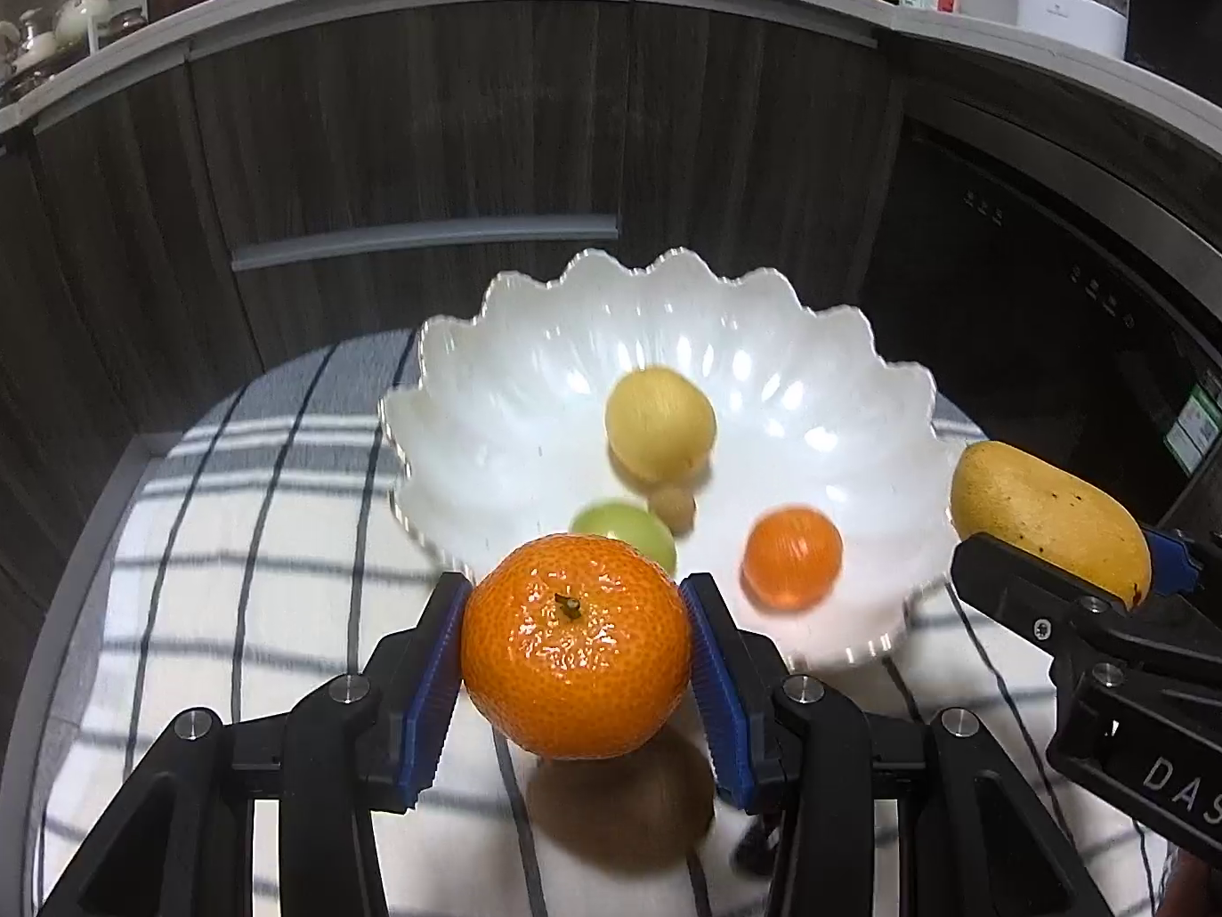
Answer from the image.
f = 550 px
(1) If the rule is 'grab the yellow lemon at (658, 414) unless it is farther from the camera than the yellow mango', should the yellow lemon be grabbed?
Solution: no
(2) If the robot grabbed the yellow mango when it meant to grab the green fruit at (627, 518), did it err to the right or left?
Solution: right
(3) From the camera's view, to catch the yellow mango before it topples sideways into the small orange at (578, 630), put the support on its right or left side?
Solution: left
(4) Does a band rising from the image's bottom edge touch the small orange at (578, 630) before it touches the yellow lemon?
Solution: yes
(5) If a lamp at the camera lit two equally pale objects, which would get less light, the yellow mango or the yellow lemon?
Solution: the yellow lemon
